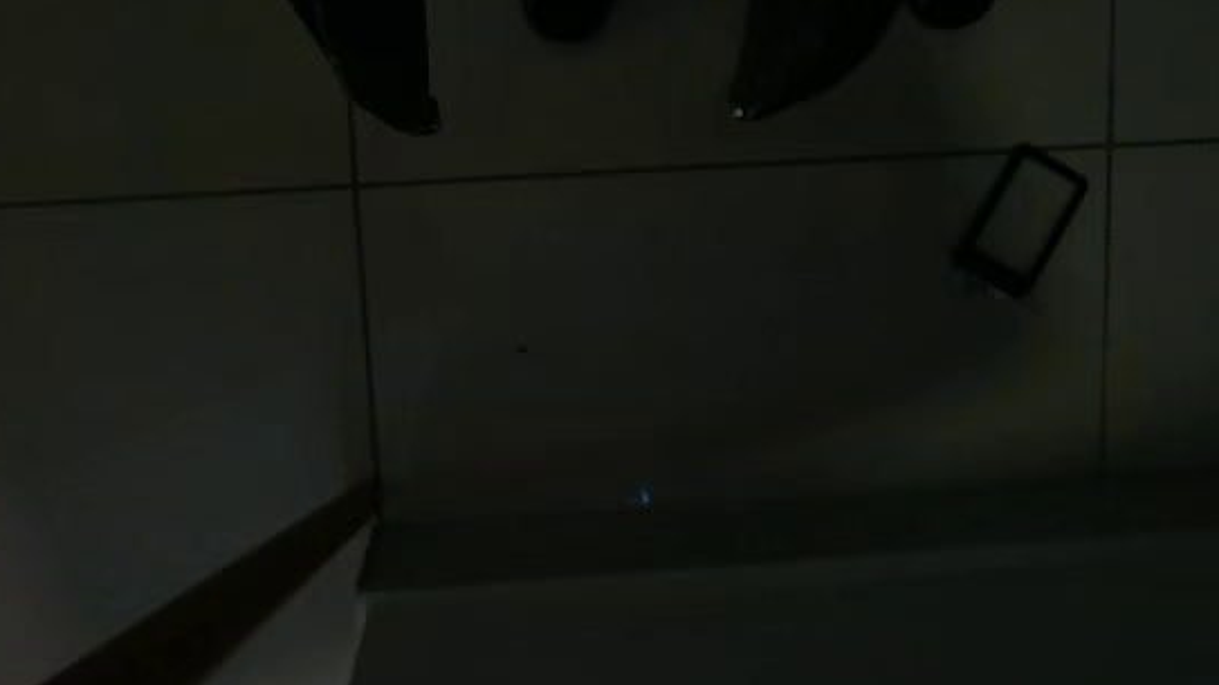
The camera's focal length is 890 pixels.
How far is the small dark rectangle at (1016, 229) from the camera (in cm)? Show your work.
Physical size ≈ 11.0 cm
Edge pixels: (986, 282), (1057, 160)
Size in the image = sqrt((1057 - 986)^2 + (282 - 160)^2) = 141 px
Distance from the camera = focal length * physical size / size in the image = 890 * 11.0 / 141 = 69.4 cm
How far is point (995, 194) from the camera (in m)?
0.691
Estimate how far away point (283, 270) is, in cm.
69.4
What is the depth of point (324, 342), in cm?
70.1
